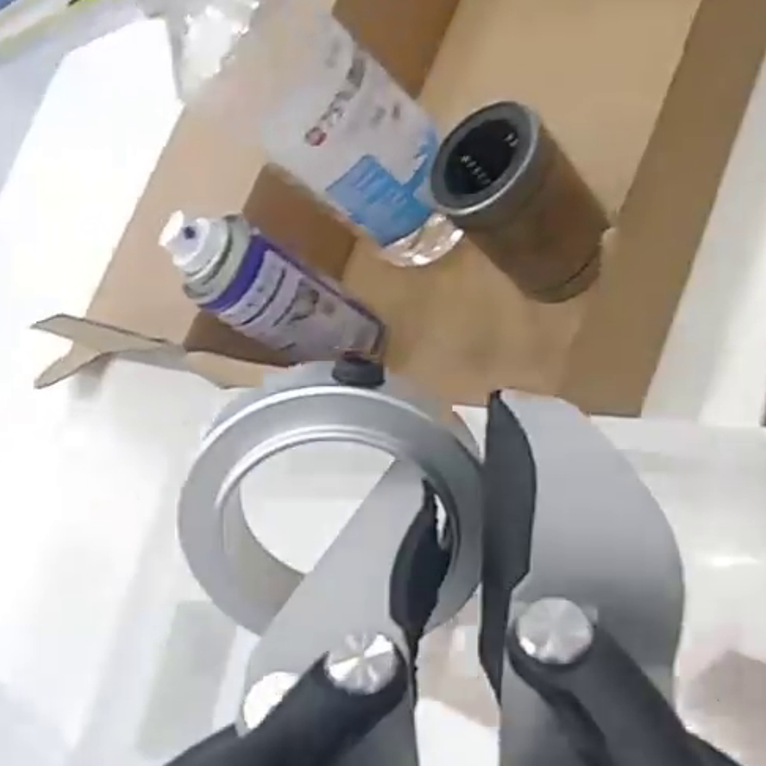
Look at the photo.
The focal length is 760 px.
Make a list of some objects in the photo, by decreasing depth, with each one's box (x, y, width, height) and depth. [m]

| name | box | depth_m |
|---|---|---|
| spray can | [159, 213, 226, 150] | 0.314 |
| black metal cylinder | [432, 101, 178, 202] | 0.307 |

